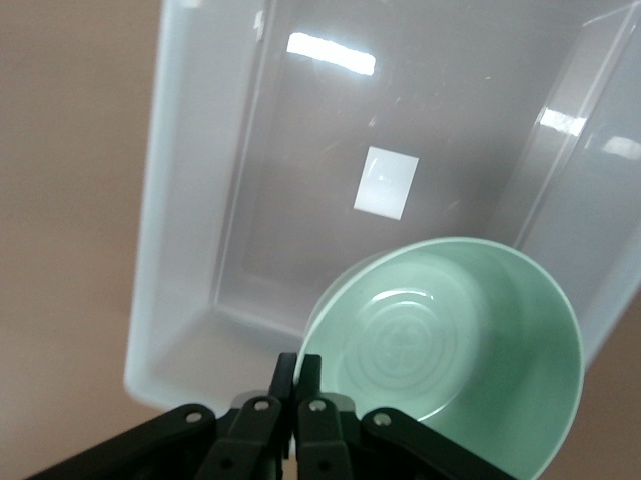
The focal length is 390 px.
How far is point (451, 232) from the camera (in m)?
0.284
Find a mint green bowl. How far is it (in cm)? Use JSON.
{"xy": [453, 332], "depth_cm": 19.8}
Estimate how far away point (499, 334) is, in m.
0.188
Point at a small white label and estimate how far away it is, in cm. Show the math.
Pixel: (388, 170)
Opposite edges: (377, 214), (394, 152)
Apparent size = √((394 − 377)² + (214 − 152)²) = 64 px
Actual size ≈ 4.6 cm
Distance = focal length × actual size / apparent size = 390 × 4.6 / 64 = 28.0 cm
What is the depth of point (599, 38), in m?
0.232
